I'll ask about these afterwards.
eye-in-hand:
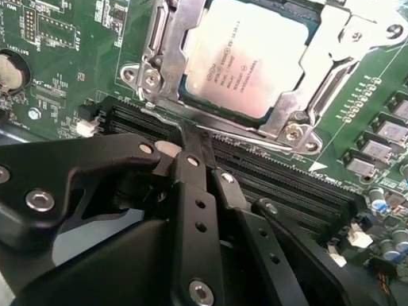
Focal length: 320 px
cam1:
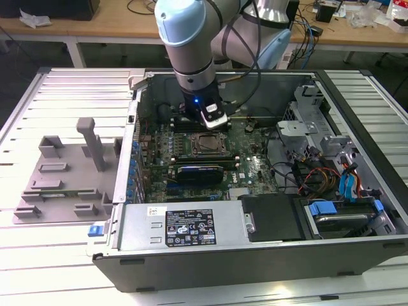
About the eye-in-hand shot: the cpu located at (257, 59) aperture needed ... 4.5cm
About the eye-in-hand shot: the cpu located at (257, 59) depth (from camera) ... 12.7cm
